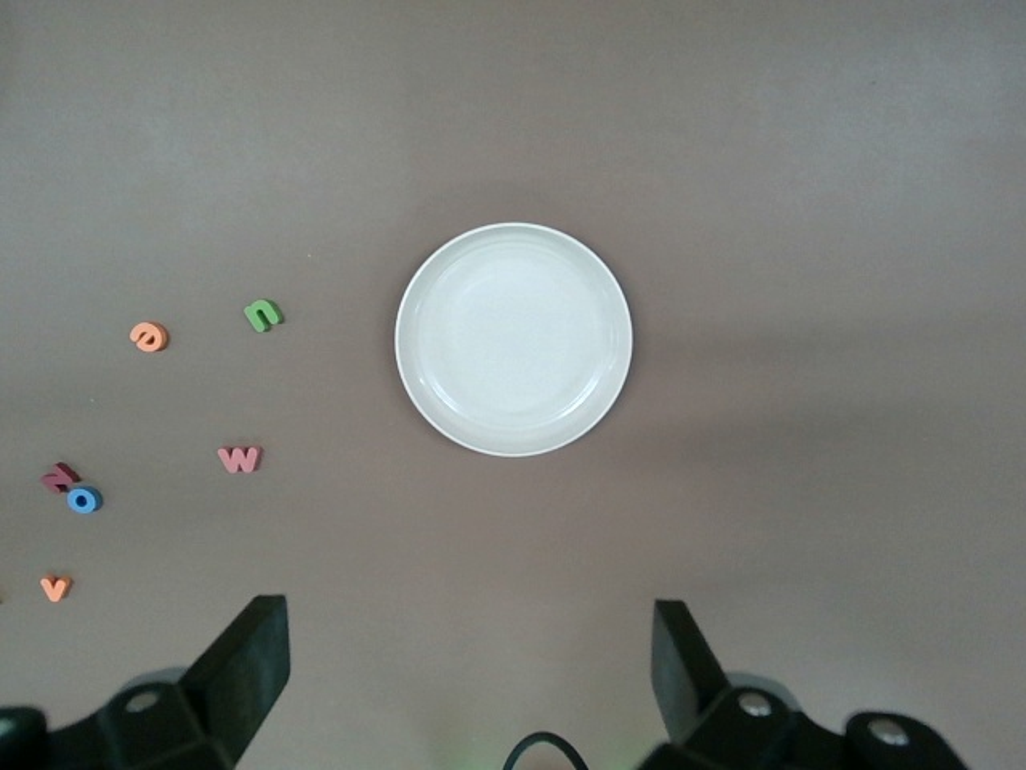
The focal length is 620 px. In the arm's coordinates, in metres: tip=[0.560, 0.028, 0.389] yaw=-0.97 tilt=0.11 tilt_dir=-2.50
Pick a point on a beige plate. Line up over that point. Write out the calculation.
Beige plate: pixel (513, 340)
Where the gripper would land: (497, 354)
Gap right in the image: about 0.014 m
Gap up in the image: about 0.012 m
Image right, in the arm's axes = (cos(yaw), sin(yaw)) = (cos(-0.97), sin(-0.97)) = (0.565, -0.825)
Image up, in the arm's axes = (-sin(yaw), cos(yaw)) = (0.825, 0.565)
Move = gap right * image right + gap up * image up = 0.014 * (0.565, -0.825) + 0.012 * (0.825, 0.565) = (0.018, -0.005) m
Target = tip + move = (0.560, 0.028) + (0.018, -0.005) = (0.578, 0.023) m
Length of the move = sqrt(0.018^2 + (-0.005)^2) = 0.019 m
Lined up before the move (within 0.02 m)? 0.019 < 0.02, so yes
